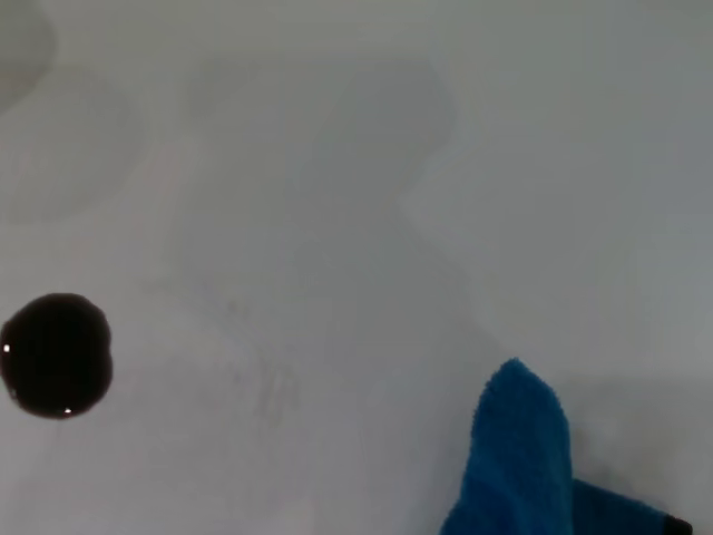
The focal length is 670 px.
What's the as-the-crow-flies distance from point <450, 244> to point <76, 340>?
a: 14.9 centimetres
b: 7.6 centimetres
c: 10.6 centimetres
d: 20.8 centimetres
a
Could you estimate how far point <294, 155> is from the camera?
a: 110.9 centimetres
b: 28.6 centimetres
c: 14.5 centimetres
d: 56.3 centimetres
b
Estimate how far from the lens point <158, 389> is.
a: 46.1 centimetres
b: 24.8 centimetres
b
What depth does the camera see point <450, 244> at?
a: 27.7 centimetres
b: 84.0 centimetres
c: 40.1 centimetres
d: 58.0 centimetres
a
